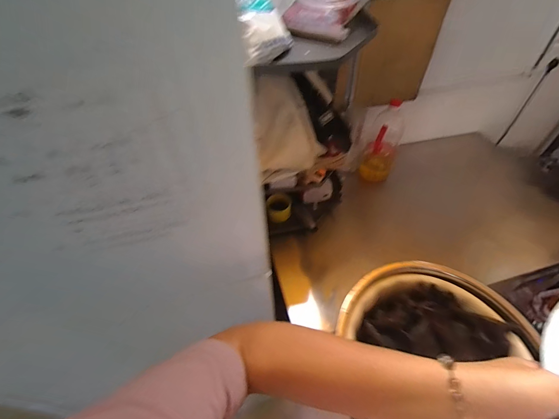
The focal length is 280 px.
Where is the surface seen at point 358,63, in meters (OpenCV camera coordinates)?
(0.228, -0.423, 0.798)

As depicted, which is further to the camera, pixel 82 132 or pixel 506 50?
pixel 506 50

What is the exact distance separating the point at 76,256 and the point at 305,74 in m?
0.626

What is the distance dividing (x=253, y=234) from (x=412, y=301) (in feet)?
1.071

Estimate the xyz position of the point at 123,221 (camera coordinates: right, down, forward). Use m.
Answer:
(-0.148, 0.011, 0.263)

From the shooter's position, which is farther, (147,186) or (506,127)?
(506,127)

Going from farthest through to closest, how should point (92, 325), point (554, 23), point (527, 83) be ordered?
point (527, 83)
point (554, 23)
point (92, 325)

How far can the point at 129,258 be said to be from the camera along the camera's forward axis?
29.2 centimetres

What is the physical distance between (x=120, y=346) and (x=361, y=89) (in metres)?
0.880

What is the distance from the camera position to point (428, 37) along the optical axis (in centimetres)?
78.4

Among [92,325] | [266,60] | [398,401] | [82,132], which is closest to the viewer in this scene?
[82,132]

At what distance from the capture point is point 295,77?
0.673 meters

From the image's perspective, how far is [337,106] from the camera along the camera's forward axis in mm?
865

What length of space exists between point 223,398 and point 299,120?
0.506 metres

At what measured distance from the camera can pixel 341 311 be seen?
445 millimetres

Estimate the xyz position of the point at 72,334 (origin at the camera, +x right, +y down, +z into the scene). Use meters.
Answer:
(-0.222, 0.134, 0.296)

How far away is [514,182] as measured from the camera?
1322 mm

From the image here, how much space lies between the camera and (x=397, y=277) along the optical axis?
19.58 inches

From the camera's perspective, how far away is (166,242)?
0.299m

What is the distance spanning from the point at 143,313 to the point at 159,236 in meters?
0.124

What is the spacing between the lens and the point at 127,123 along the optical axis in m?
0.198

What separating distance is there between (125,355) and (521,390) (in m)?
0.401
